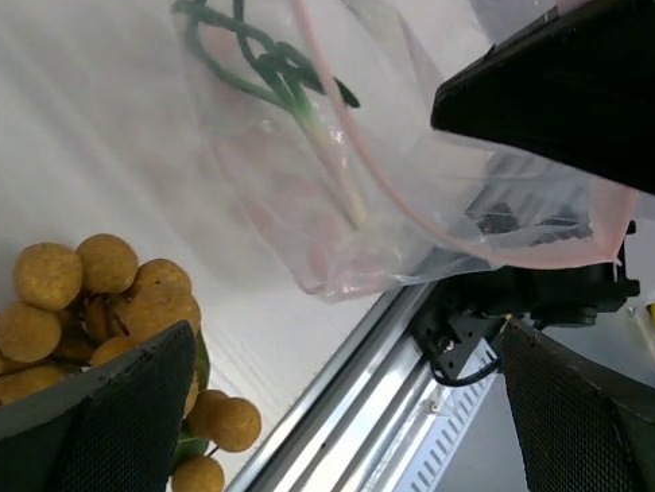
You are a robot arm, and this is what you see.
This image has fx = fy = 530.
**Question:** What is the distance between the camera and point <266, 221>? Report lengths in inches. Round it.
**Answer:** The depth is 15 inches.

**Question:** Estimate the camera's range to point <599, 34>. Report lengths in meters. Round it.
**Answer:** It's 0.13 meters away.

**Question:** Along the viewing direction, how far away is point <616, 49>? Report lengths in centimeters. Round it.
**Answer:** It's roughly 13 centimeters from the lens.

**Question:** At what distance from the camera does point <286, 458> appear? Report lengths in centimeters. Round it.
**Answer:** Somewhere near 36 centimeters.

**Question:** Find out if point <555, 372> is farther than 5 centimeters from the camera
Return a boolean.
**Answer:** true

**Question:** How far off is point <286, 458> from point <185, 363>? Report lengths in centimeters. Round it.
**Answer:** They're about 24 centimeters apart.

